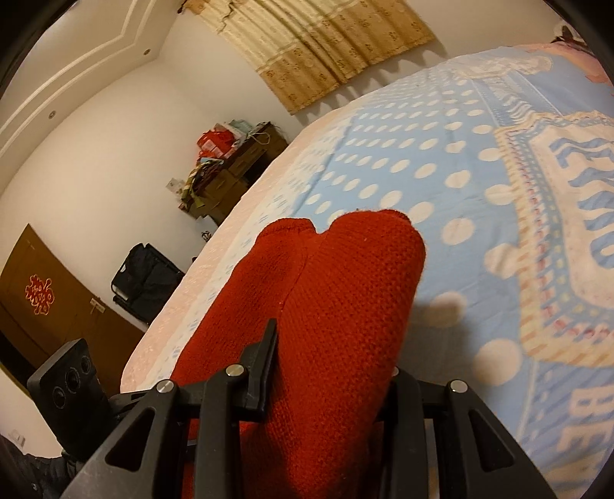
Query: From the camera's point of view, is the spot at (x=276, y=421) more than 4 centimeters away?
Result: Yep.
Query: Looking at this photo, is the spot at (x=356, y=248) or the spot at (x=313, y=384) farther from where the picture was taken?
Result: The spot at (x=356, y=248).
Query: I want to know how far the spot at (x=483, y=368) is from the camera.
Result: ~9.7 centimeters.
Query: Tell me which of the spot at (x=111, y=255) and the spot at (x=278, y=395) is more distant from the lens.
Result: The spot at (x=111, y=255).
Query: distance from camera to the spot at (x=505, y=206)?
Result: ~14.2 centimeters.
